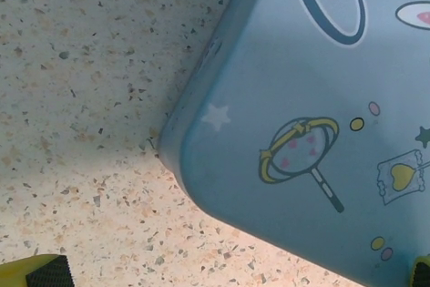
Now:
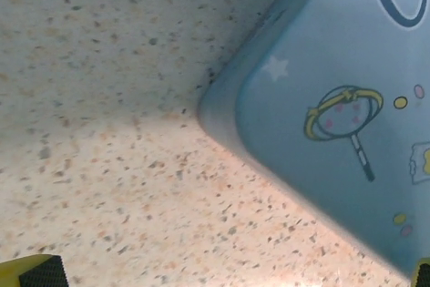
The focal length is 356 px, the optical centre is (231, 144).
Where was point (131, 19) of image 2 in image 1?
[38, 31]
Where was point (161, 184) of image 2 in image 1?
[76, 212]
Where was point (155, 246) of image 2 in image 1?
hidden
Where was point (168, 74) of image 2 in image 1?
[81, 90]
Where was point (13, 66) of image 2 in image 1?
out of view
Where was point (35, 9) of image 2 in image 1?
out of view
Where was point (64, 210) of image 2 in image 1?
out of view
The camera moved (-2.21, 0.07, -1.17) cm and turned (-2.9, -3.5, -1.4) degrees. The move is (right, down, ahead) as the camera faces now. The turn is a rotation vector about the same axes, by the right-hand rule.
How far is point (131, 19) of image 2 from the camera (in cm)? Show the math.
Match in image 1: (38, 31)
Lens distortion: small
Without the rotation = (38, 31) rotated by (2.9, 3.5, 1.4) degrees = (65, 10)
Disparity in x = 65 - 131 = -66 px
Pixels from centre = 65 - 231 = -166 px
Depth = (focal length * move right - pixels from centre * move ahead) / disparity = (356 * (-2.21) - (-166) * (-1.17)) / (-66) = (-786.76 - 194.22) / (-66) = -980.98 / (-66) = 14.9 cm
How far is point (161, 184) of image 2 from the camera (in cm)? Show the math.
Match in image 1: (76, 212)
Lens distortion: small
Without the rotation = (76, 212) rotated by (2.9, 3.5, 1.4) degrees = (101, 189)
Disparity in x = 101 - 161 = -60 px
Pixels from centre = 101 - 231 = -130 px
Depth = (focal length * move right - pixels from centre * move ahead) / disparity = (356 * (-2.21) - (-130) * (-1.17)) / (-60) = (-786.76 - 152.1) / (-60) = -938.86 / (-60) = 15.6 cm
